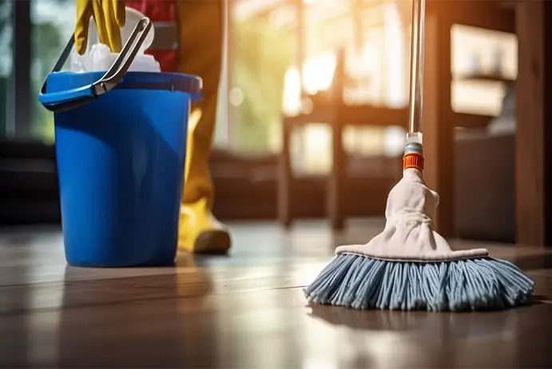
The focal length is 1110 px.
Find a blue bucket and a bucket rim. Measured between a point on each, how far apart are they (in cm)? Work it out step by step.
Blue bucket: at (121, 165), depth: about 194.3 cm
Bucket rim: at (129, 82), depth: about 191.4 cm
Gap in the image plane: about 14.4 cm
Depth gap = 194.3 - 191.4 = 2.9 cm
Straight-line distance = sqrt(gap in the image plane^2 + depth gap^2) = sqrt(14.4^2 + 2.9^2) = 14.7 cm
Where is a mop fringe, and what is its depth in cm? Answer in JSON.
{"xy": [420, 285], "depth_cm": 147.4}
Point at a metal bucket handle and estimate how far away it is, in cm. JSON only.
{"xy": [101, 83], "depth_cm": 185.1}
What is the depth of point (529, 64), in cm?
248.4
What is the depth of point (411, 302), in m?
1.465
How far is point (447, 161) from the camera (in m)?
2.581
